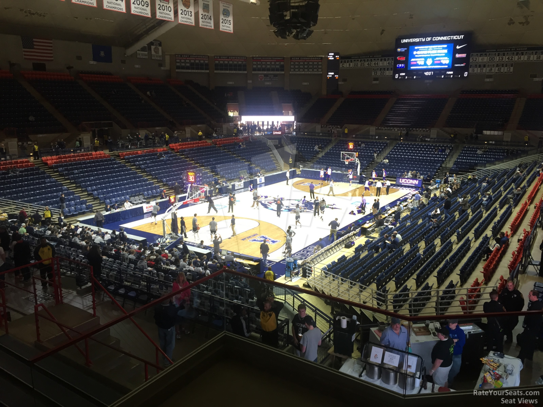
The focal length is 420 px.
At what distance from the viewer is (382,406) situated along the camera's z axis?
3.97 m

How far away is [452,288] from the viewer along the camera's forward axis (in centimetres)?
991

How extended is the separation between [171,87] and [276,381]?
41.3m

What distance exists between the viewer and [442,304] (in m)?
10.6

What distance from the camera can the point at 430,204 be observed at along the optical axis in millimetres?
23172

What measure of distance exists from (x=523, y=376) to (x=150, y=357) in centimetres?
415

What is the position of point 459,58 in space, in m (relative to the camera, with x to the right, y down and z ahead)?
(15.79, -12.24, 35.34)

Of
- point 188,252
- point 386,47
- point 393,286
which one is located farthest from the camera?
point 386,47

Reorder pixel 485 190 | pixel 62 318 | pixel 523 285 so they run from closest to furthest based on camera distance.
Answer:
pixel 62 318
pixel 523 285
pixel 485 190

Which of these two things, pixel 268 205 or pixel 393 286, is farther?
pixel 268 205

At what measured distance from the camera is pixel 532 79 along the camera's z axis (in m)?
37.8

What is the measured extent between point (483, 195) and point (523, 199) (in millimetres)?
1909

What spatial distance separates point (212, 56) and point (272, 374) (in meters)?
44.9

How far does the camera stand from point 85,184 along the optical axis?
25.0m

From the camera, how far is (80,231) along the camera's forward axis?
16.0 metres

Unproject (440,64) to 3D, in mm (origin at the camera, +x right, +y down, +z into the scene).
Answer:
(14566, -12019, 36219)

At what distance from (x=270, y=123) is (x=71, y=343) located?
43.8 meters

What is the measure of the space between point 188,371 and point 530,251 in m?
11.9

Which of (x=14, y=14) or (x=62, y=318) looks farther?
(x=14, y=14)

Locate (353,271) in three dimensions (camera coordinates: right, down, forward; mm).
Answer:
(2614, 2170, 13391)

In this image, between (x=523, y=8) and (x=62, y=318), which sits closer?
(x=62, y=318)

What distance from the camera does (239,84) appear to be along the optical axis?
46812mm

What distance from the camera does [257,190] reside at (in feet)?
99.7
